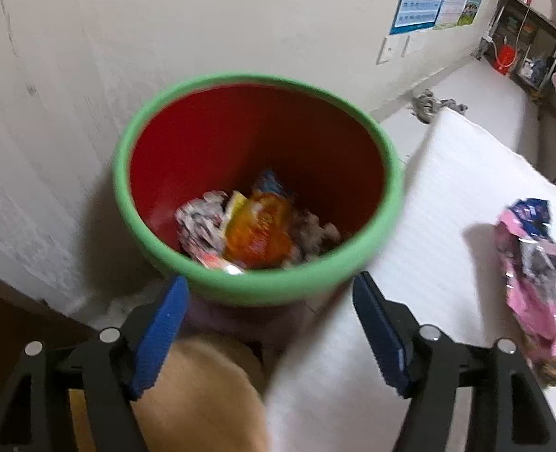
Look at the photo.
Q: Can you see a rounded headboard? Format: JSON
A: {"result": false}
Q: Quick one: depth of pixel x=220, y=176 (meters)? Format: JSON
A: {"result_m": 0.380}
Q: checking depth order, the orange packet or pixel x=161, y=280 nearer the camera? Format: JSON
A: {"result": "orange packet"}
